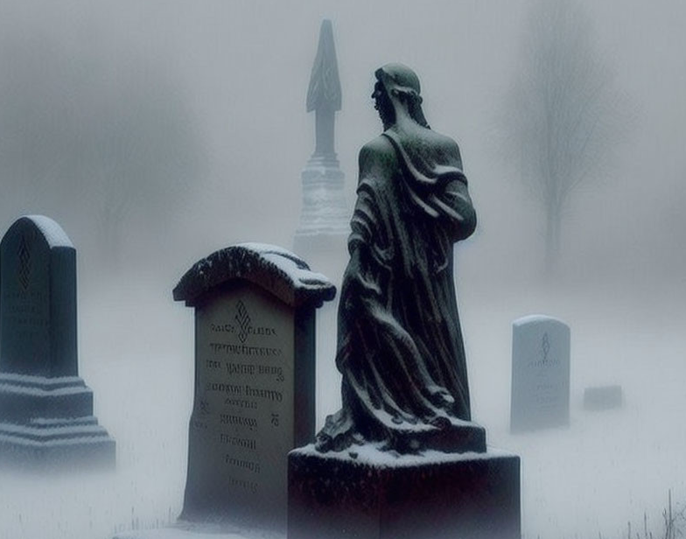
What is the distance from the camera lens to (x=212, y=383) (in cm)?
971

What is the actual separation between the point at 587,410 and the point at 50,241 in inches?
295

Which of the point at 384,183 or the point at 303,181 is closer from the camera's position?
the point at 384,183

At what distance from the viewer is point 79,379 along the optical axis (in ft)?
46.8

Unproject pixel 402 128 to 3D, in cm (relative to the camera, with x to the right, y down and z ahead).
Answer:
(32, -76, 823)

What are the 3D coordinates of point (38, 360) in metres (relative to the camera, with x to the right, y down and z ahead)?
(-2.83, 0.84, 14.22)

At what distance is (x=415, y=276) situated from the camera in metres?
8.01

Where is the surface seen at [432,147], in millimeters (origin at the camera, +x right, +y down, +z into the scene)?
(480, -653, 8156)

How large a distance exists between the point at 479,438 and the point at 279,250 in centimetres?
212

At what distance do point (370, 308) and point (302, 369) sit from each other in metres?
1.27

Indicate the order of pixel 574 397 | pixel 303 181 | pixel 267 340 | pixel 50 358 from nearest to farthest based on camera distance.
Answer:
pixel 267 340
pixel 50 358
pixel 574 397
pixel 303 181

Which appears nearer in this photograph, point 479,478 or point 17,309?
point 479,478

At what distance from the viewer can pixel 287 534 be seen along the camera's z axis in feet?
27.4

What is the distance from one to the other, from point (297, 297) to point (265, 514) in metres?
1.34

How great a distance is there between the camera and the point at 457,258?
4107 centimetres

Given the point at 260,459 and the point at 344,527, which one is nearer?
the point at 344,527

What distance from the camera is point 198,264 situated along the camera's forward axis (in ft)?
32.3

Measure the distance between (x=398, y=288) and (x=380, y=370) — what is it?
450 millimetres

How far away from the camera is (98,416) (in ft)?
57.9

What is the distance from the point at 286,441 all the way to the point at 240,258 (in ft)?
3.95

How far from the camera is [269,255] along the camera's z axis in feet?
30.6

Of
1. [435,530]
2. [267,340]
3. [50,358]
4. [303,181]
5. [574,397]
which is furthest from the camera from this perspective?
[303,181]

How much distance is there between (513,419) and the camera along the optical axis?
16.8 meters
